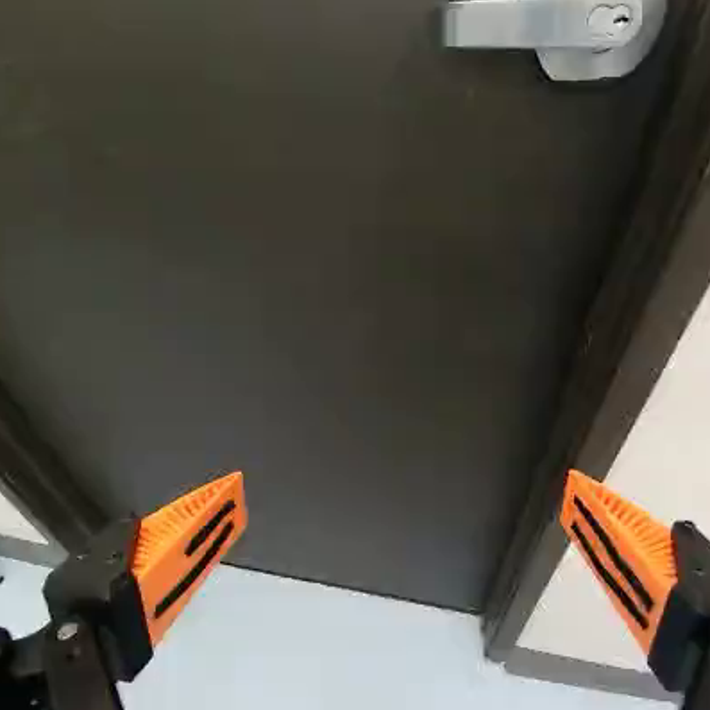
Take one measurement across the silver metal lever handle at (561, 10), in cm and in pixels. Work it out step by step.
True size ≈ 14.1 cm
Edge pixels: (442, 10), (666, 10)
Size in the image = 666 − 442 = 224 px
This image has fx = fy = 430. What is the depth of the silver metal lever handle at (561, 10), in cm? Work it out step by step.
Depth = focal length × true size / size in the image = 430 × 14.1 / 224 = 27.1 cm
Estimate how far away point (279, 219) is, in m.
0.44
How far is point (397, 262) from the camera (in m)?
0.44
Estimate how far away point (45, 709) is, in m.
0.10
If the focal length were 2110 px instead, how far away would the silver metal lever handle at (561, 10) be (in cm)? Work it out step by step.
Depth = focal length × true size / size in the image = 2110 × 14.1 / 224 = 132.8 cm
